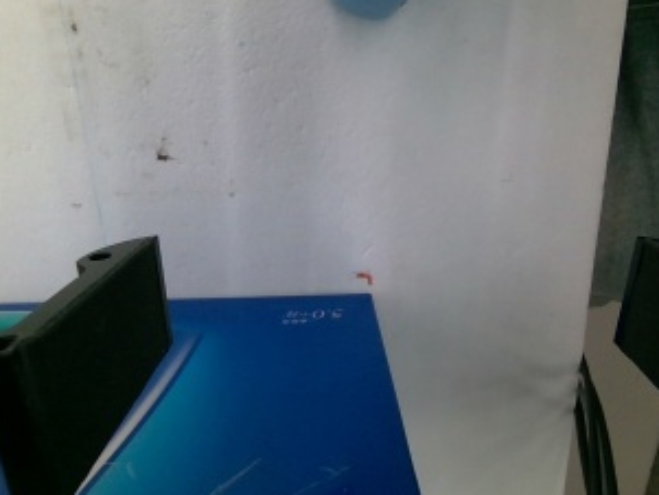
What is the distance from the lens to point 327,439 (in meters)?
0.173

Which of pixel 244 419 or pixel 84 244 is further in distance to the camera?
pixel 84 244

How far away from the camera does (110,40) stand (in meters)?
0.248

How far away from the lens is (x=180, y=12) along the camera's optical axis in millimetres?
244

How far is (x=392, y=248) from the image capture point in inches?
11.14

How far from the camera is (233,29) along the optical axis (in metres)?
0.247

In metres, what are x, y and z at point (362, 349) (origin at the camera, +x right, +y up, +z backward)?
(0.016, -0.049, -0.230)

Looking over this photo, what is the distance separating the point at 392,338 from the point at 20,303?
225mm

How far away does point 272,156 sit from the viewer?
0.874 feet

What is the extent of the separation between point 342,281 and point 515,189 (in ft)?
0.381

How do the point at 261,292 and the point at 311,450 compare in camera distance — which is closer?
the point at 311,450

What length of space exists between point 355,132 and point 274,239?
0.077 meters

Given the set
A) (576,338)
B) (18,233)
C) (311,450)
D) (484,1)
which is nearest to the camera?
(311,450)

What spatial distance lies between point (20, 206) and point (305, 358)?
0.185 metres

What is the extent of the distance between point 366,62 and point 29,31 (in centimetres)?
17.5

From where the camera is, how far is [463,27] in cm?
24.9

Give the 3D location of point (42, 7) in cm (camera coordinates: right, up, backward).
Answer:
(-14.5, 12.2, -24.3)

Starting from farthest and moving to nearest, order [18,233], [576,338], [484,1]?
[576,338]
[18,233]
[484,1]

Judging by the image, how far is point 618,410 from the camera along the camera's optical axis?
1.040 metres

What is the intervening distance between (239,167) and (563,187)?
18.9 centimetres

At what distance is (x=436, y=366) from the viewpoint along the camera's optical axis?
1.003 feet

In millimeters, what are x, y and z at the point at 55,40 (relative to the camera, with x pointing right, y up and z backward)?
(-141, 107, -248)

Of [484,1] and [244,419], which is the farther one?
[484,1]
